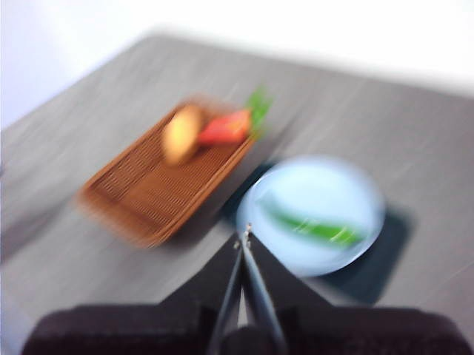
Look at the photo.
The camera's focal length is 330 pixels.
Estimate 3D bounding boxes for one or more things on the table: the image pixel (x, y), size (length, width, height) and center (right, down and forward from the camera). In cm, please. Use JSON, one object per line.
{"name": "brown wicker basket", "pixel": [146, 200], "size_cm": [28.7, 18.9, 6.5], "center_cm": [-9.8, -0.8, 58.2]}

